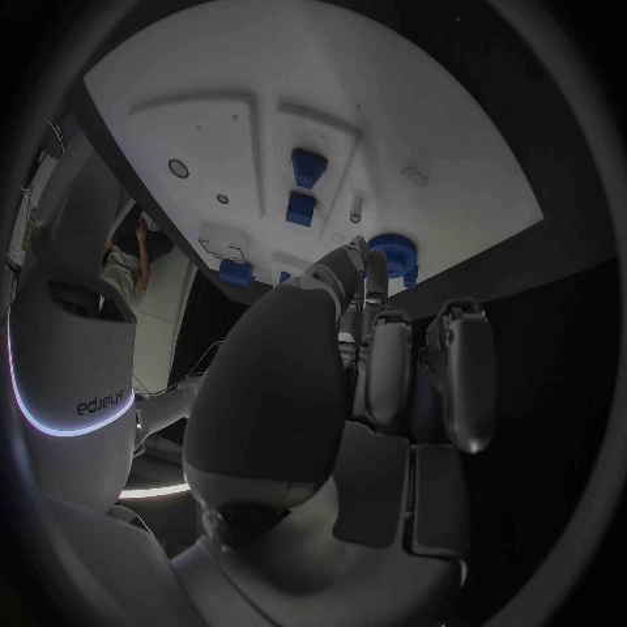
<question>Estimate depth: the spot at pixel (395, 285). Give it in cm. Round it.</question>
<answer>27 cm.</answer>
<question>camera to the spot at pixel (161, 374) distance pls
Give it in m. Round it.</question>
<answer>1.22 m.</answer>
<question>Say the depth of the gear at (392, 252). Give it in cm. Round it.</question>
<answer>17 cm.</answer>
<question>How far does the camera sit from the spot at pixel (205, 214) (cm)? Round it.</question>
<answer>19 cm.</answer>
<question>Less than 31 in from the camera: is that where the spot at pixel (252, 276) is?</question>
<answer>Yes.</answer>
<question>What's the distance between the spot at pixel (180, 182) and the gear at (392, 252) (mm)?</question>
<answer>224 mm.</answer>
